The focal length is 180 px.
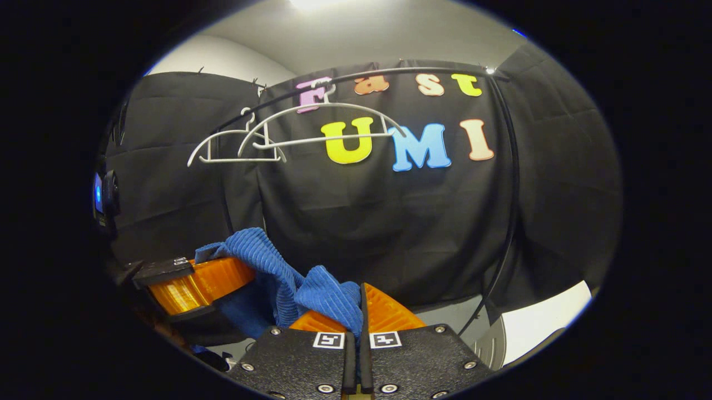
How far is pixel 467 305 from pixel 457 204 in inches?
31.69

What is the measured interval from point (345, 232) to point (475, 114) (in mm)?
1158

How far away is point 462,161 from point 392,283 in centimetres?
90.4

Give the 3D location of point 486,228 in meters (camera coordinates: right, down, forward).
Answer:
(0.769, 0.161, 0.850)

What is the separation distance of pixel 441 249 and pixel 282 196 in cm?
102.3

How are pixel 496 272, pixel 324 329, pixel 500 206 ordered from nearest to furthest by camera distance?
pixel 324 329, pixel 496 272, pixel 500 206

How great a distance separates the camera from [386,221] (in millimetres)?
950

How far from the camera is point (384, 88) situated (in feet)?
2.912

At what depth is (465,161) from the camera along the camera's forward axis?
846 millimetres

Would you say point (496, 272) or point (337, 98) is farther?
point (337, 98)

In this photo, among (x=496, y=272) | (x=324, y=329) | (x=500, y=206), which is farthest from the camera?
(x=500, y=206)

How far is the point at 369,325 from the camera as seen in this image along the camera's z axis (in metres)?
0.080

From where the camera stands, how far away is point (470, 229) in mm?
867

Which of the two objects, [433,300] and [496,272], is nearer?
[496,272]

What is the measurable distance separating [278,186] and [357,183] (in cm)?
51.1

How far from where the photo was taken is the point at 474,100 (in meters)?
0.754

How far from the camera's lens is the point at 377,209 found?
95.6cm

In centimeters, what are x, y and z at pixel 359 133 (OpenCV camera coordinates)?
(1.0, -46.7, 96.2)

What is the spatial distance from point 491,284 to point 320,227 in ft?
2.960

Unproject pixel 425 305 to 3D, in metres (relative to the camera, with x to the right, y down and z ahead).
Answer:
(0.452, 0.764, 0.945)

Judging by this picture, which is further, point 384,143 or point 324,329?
point 384,143

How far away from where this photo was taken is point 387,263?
3.149 feet

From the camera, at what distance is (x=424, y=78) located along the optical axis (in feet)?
2.676
